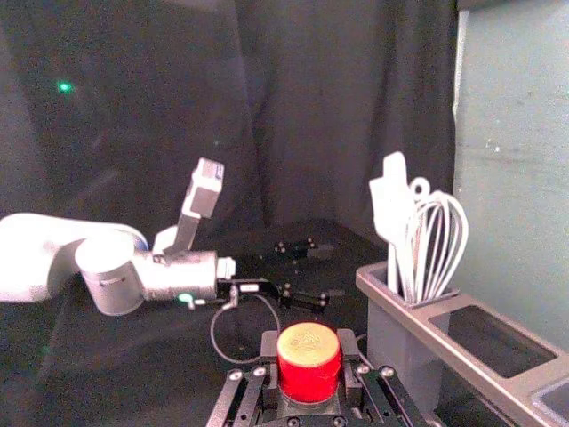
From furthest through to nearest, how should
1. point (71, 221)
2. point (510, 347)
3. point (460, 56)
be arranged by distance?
point (460, 56) → point (71, 221) → point (510, 347)

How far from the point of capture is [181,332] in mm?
504

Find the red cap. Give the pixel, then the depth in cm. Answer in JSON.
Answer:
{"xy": [308, 359], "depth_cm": 13.1}

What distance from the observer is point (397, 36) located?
79.5 cm

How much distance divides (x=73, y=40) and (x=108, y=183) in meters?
0.280

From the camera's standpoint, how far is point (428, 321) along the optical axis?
0.246 m

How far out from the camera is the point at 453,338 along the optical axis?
263 millimetres

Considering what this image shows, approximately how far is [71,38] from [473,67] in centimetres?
83.4

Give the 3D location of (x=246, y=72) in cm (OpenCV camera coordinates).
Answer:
(-8.0, -30.6, 75.3)

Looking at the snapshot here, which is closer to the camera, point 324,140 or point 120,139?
point 120,139

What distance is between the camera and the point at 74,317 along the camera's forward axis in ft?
1.845

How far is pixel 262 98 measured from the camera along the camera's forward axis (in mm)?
787

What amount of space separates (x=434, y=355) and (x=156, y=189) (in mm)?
666

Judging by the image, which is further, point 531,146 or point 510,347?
point 531,146

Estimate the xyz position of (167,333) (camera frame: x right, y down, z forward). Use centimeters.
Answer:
(-16.8, 17.2, 50.4)

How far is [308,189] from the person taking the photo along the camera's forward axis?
893mm

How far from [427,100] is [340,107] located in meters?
0.206

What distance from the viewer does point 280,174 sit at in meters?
0.863
